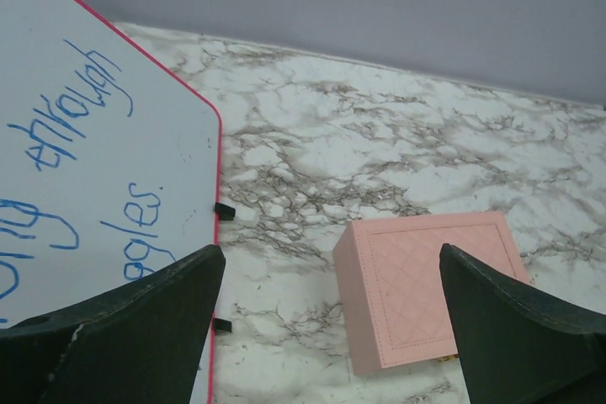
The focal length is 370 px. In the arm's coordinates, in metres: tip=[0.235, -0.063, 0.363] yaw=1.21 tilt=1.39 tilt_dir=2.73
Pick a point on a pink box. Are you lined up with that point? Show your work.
Pink box: pixel (385, 252)
Going straight down, the gripper lands at: (268, 357)
Error right in the image ≈ 0.120 m
Error up in the image ≈ 0.109 m
Image right, in the arm's axes = (cos(yaw), sin(yaw)) = (cos(1.21), sin(1.21)) = (0.353, 0.936)
Image up, in the arm's axes = (-sin(yaw), cos(yaw)) = (-0.936, 0.353)
Move = error right · image right + error up · image up = 0.120 · (0.353, 0.936) + 0.109 · (-0.936, 0.353) = (-0.060, 0.151) m
Target = tip + move = (0.235, -0.063) + (-0.060, 0.151) = (0.175, 0.088) m
Length of the move = √((-0.060)² + 0.151²) = 0.162 m
Lined up (within 0.02 m)? 0.162 ≥ 0.02, so no
